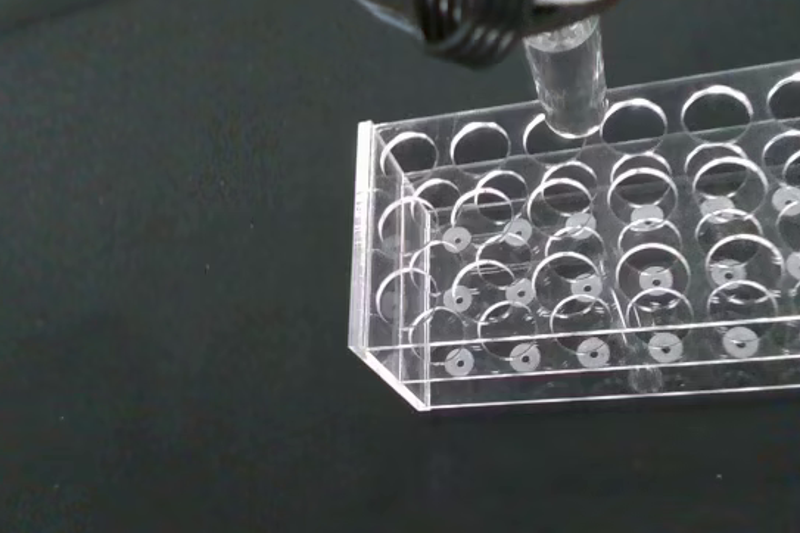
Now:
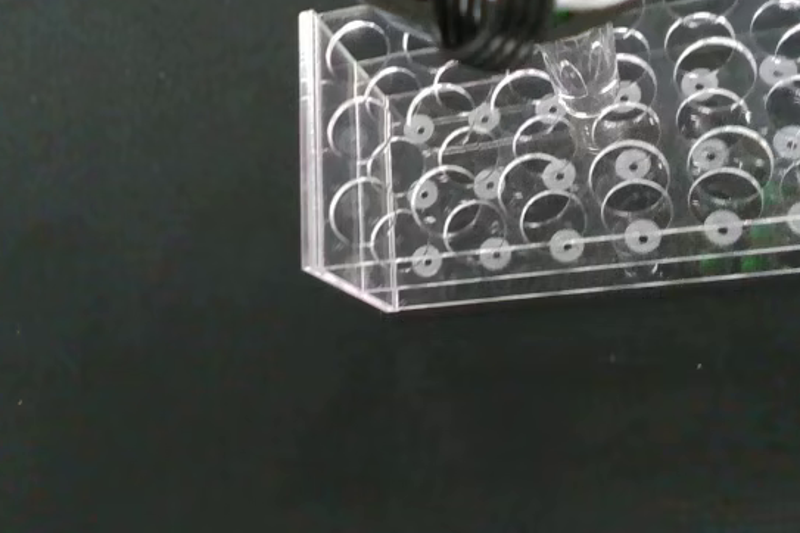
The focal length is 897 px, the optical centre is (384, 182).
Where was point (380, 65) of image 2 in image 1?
[426, 176]
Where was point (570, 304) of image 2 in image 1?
[595, 408]
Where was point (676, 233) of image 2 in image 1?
[697, 340]
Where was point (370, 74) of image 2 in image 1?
[416, 185]
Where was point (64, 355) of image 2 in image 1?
[104, 440]
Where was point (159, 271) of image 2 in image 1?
[203, 362]
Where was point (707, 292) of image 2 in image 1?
[726, 402]
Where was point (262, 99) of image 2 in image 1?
[312, 207]
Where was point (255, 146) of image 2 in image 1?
[303, 249]
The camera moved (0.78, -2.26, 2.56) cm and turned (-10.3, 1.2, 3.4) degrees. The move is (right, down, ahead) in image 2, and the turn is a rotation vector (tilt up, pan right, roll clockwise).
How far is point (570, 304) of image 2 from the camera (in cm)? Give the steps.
In image 1: (595, 408)
Lens distortion: small
Corrected for the turn = (595, 408) rotated by (10.3, -1.2, -3.4) degrees = (578, 230)
Shift in y = 230 - 304 = -74 px
Pixels from centre = 230 - 182 = 48 px
Depth = (focal length * move down - pixels from centre * move ahead) / shift = (897 * (-2.26) - 48 * 2.56) / (-74) = (-2027.22 - 122.88) / (-74) = -2150.1 / (-74) = 29.1 cm
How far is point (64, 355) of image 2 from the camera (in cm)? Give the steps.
In image 1: (104, 440)
Lens distortion: small
Corrected for the turn = (104, 440) rotated by (10.3, -1.2, -3.4) degrees = (104, 289)
Shift in y = 289 - 355 = -66 px
Pixels from centre = 289 - 182 = 107 px
Depth = (focal length * move down - pixels from centre * move ahead) / shift = (897 * (-2.26) - 107 * 2.56) / (-66) = (-2027.22 - 273.92) / (-66) = -2301.14 / (-66) = 34.9 cm
